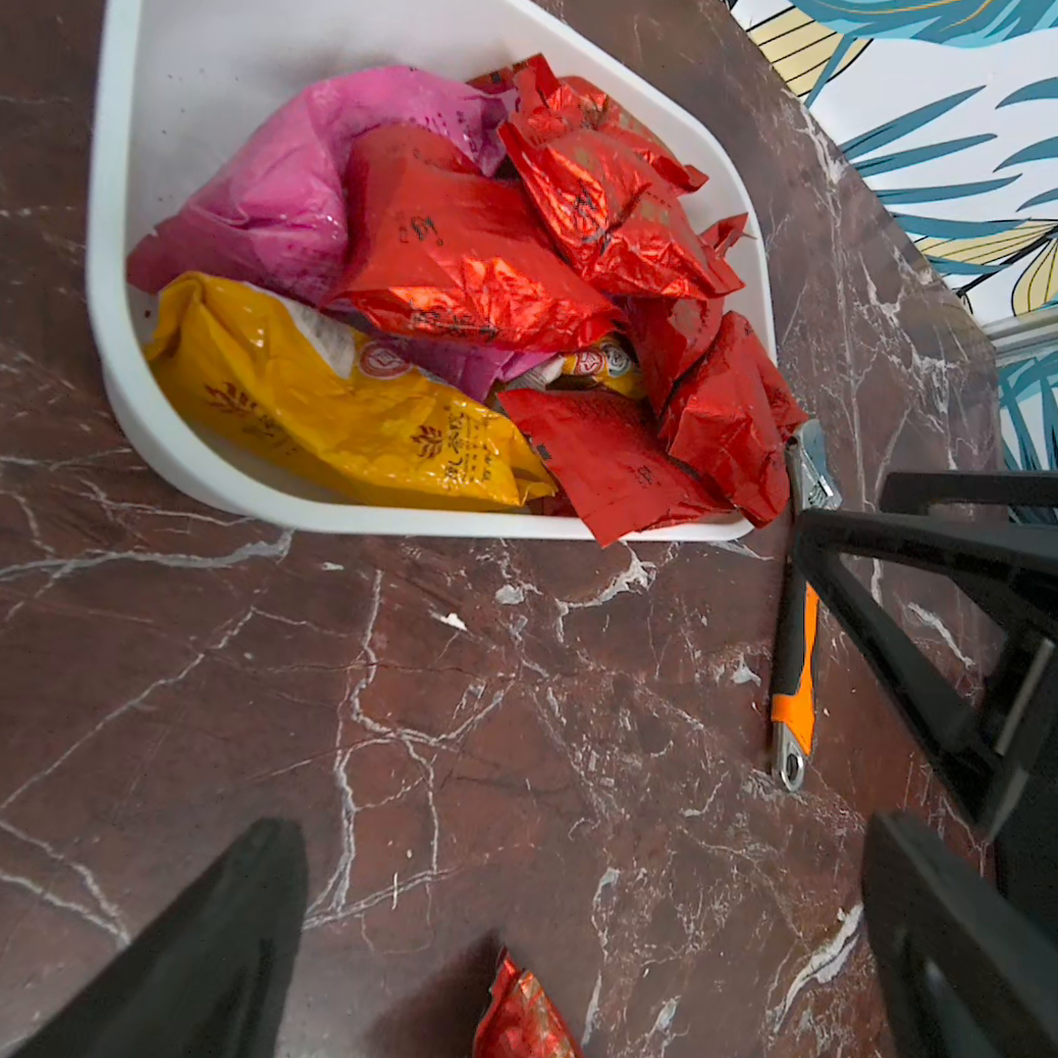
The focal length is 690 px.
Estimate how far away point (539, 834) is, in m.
0.255
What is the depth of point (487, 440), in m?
0.189
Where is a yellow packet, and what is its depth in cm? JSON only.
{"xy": [268, 374], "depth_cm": 15.4}
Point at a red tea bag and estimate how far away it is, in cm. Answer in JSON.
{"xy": [587, 429], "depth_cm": 21.2}
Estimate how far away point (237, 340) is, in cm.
15.3
